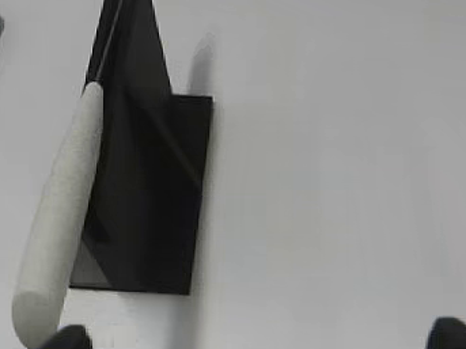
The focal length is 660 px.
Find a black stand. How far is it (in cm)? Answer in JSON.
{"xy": [137, 247], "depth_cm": 41.2}
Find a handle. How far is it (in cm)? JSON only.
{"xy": [56, 230], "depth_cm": 28.5}
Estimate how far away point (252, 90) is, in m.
0.503
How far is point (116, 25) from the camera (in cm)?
36.6
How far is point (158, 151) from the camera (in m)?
0.414
